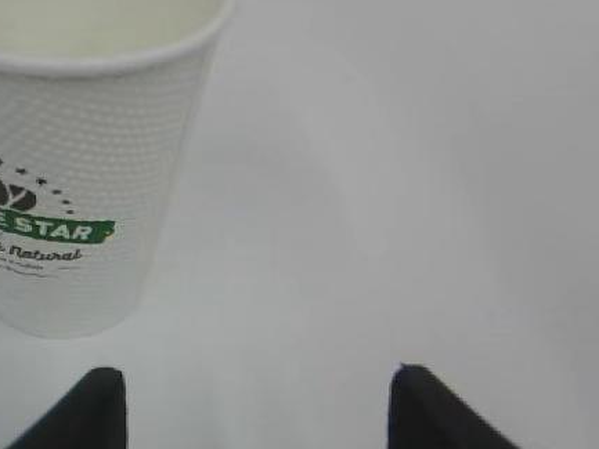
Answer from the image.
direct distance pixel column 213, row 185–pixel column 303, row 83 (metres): 0.099
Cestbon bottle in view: No
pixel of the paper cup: column 49, row 137
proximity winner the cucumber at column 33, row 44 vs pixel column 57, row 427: Not found
